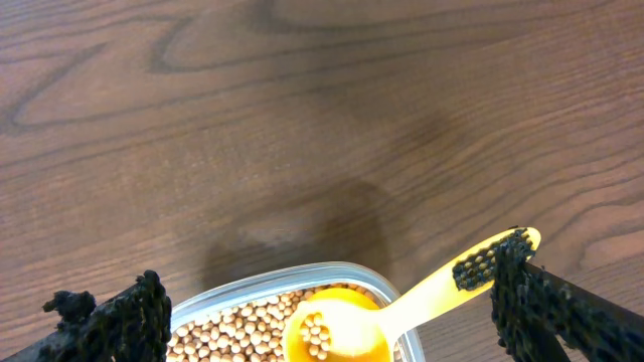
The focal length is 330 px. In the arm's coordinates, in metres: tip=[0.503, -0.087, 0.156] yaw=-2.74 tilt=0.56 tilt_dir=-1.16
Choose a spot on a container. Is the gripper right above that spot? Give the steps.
Container: pixel (309, 276)
Spot straight below the gripper: (320, 262)
Offset right in the image: about -0.006 m
Offset up in the image: about -0.007 m
Image right, in the arm's axes = (cos(yaw), sin(yaw)) = (cos(-2.74), sin(-2.74)) = (-0.920, -0.391)
Image up, in the arm's axes = (-sin(yaw), cos(yaw)) = (0.391, -0.920)
Move = offset right * image right + offset up * image up = -0.006 * (-0.920, -0.391) + (-0.007) * (0.391, -0.920) = (0.003, 0.009) m
New position = tip + move = (0.503, -0.087) + (0.003, 0.009) = (0.506, -0.078) m
Length of the move = sqrt(0.003^2 + 0.009^2) = 0.009 m
Lined up (within 0.02 m)? 0.009 < 0.02, so yes
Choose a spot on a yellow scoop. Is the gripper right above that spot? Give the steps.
Yellow scoop: pixel (365, 327)
Spot straight below the gripper: (320, 262)
Offset right in the image: about 0.025 m
Offset up in the image: about -0.035 m
Image right, in the arm's axes = (cos(yaw), sin(yaw)) = (cos(-2.74), sin(-2.74)) = (-0.920, -0.391)
Image up, in the arm's axes = (-sin(yaw), cos(yaw)) = (0.391, -0.920)
Move = offset right * image right + offset up * image up = 0.025 * (-0.920, -0.391) + (-0.035) * (0.391, -0.920) = (-0.037, 0.022) m
New position = tip + move = (0.503, -0.087) + (-0.037, 0.022) = (0.466, -0.065) m
Length of the move = sqrt((-0.037)^2 + 0.022^2) = 0.043 m
Lined up (within 0.02 m)? 0.043 >= 0.02, so no
